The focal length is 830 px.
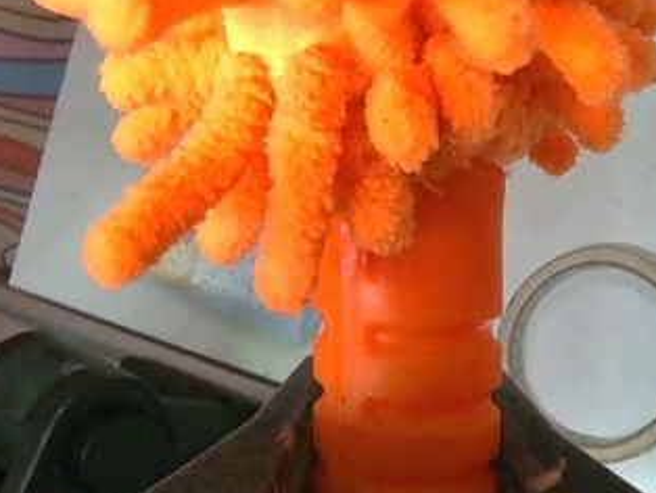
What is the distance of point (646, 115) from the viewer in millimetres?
358

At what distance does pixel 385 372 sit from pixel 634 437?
0.266 metres

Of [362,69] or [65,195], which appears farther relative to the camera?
[65,195]

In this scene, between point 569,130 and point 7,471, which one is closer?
point 569,130

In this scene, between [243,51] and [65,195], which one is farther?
[65,195]

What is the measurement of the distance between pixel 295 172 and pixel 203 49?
0.84 inches

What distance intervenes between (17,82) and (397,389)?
0.647m

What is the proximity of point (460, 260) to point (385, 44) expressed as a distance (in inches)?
1.18

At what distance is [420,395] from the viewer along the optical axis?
0.102m

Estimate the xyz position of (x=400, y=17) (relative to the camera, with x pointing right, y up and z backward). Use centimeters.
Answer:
(0.8, 2.4, -8.7)

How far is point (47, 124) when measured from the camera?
704 millimetres

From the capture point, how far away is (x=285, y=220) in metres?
0.088

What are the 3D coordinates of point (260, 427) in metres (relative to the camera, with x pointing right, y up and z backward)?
(-0.009, -0.024, -0.109)

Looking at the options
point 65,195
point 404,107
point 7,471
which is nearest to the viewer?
point 404,107

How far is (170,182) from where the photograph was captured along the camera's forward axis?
87mm

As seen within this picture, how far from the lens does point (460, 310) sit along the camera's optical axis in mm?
104

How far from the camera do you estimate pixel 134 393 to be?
363 millimetres

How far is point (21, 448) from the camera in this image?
1.118 ft

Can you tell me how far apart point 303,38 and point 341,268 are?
0.096ft

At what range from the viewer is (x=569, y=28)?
0.090m

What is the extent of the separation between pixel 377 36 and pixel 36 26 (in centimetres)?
66.0

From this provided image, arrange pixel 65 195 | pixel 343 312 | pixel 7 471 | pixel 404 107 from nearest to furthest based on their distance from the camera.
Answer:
1. pixel 404 107
2. pixel 343 312
3. pixel 7 471
4. pixel 65 195

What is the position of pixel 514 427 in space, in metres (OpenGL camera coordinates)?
(0.025, -0.024, -0.107)
